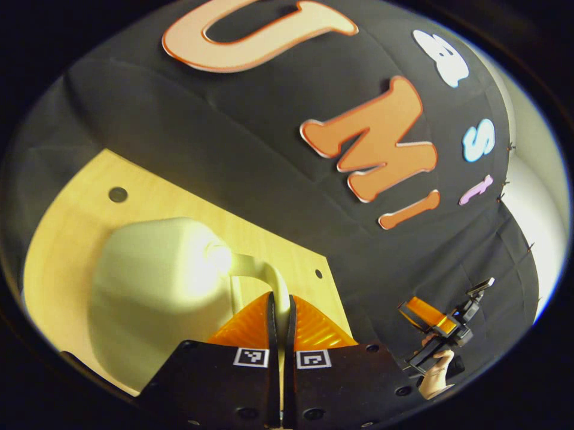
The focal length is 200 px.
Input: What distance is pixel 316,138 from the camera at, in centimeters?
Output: 41.7 cm.
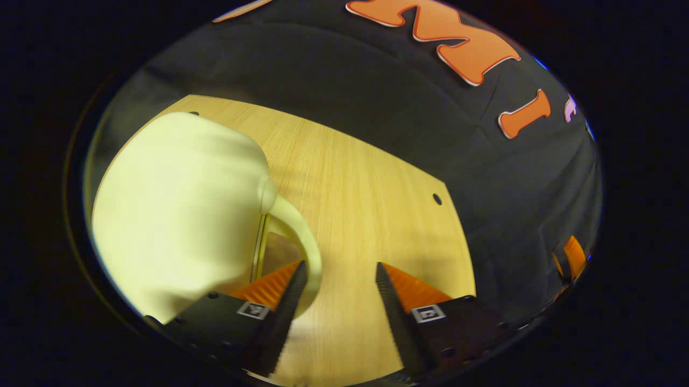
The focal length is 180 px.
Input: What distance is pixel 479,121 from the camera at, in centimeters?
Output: 38.1 cm.
